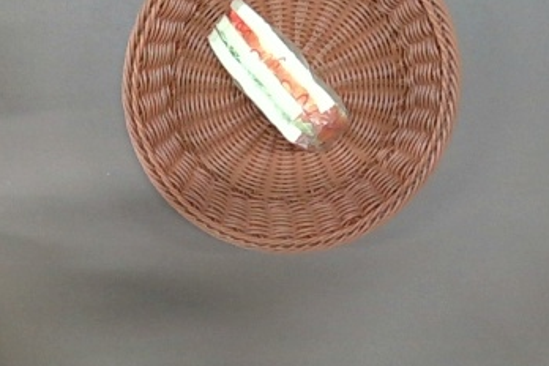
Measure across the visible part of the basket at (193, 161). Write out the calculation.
Real span ≈ 29.1 cm
Edges: (123, 79), (459, 79)
Span in the image = 459 - 123 = 336 px
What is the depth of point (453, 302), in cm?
64.6
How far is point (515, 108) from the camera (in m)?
0.584
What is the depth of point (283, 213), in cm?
59.7
